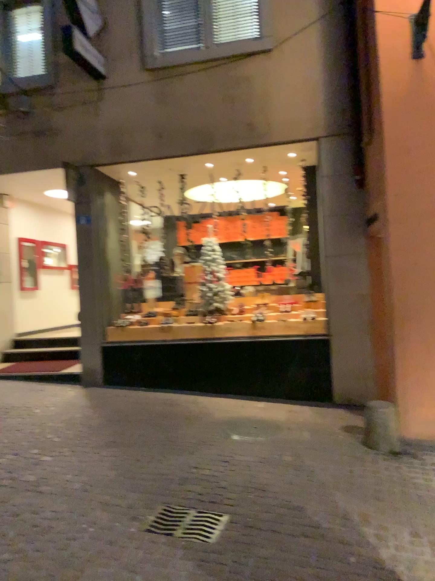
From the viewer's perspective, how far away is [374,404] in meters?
4.72

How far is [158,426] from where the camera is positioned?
4.93 meters

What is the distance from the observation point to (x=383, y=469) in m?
4.04

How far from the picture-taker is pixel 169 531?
299 centimetres

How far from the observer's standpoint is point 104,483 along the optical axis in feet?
11.9

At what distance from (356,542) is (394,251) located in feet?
9.45

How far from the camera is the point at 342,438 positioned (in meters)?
4.75

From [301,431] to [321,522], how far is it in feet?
5.80

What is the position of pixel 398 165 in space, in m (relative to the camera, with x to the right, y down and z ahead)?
(1.82, -1.18, 4.82)

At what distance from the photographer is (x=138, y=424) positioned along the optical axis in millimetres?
4980

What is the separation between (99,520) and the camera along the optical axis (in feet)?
10.2

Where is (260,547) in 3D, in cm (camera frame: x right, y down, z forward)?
(26, 154, 282)

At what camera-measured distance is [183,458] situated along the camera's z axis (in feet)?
13.6

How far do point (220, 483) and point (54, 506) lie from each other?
1.20m

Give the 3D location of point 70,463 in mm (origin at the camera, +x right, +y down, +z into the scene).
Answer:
(-1209, 1476, 3980)
